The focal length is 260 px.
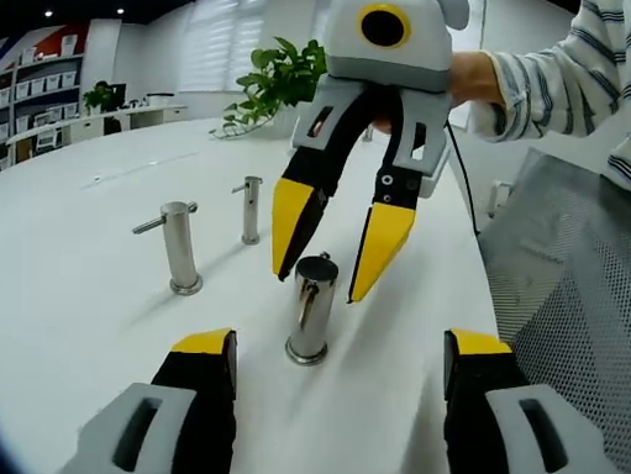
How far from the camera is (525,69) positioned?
15.3 centimetres

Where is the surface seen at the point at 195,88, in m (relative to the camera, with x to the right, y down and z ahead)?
(-1.774, -2.085, 3.034)

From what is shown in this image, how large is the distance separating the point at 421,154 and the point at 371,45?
6.7 cm

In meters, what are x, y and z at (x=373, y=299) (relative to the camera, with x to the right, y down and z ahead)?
(0.045, 0.050, 0.200)

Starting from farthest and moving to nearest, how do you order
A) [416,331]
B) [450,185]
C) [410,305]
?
[450,185], [410,305], [416,331]

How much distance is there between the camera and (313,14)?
6.699ft

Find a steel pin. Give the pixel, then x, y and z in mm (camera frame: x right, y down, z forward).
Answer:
[310,309], at (-3, 35, 122)

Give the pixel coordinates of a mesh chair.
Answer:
(590,289)

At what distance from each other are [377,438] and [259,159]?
1.724ft

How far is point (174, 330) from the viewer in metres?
0.145

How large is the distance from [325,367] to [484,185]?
248.5 centimetres

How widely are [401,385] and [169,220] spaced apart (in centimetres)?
17.3

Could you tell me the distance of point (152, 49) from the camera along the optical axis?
3.145 metres

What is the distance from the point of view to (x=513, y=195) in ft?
0.922

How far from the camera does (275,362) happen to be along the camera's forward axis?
0.461 ft

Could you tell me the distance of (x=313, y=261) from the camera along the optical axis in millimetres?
124

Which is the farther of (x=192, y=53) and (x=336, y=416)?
(x=192, y=53)

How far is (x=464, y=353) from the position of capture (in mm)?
82

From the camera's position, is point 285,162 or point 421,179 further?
point 285,162
